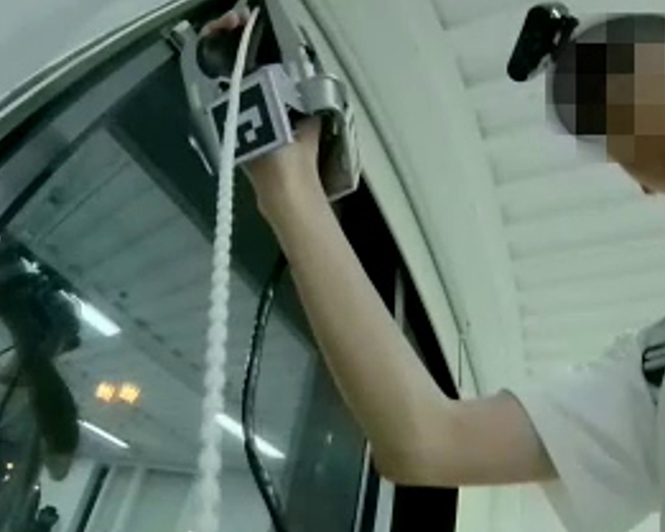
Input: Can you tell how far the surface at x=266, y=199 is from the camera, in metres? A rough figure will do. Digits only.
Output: 0.30
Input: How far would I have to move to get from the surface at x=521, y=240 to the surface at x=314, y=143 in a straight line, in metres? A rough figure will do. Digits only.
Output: 1.80
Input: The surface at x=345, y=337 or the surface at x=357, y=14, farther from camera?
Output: surface at x=357, y=14
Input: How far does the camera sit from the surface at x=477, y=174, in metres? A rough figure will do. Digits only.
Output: 1.49
